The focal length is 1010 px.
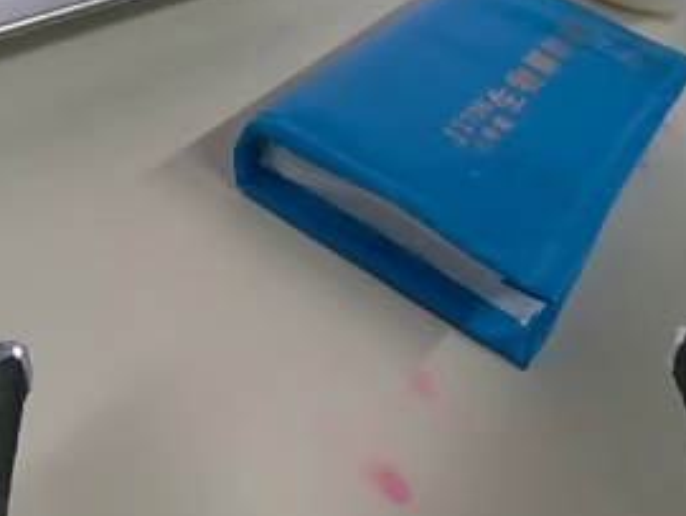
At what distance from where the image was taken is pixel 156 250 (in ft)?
0.749

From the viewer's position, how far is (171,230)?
0.772 feet

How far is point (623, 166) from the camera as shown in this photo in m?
0.280

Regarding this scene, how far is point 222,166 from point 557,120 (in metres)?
0.097

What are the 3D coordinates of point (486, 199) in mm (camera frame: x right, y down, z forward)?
(34, -14, 242)

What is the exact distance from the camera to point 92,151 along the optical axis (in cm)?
24.3

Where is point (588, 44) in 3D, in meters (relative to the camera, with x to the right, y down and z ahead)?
(0.080, -0.070, 0.337)

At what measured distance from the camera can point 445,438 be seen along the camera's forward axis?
0.217m

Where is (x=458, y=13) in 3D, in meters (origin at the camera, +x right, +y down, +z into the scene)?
(0.036, -0.077, 0.321)

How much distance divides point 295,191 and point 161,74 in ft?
0.205

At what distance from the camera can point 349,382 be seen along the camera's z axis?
0.220 meters

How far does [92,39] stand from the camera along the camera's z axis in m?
0.281

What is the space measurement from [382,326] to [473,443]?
1.42 inches

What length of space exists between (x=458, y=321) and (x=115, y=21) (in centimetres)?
13.8

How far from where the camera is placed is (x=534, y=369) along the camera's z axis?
9.66 inches

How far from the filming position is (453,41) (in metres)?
0.306
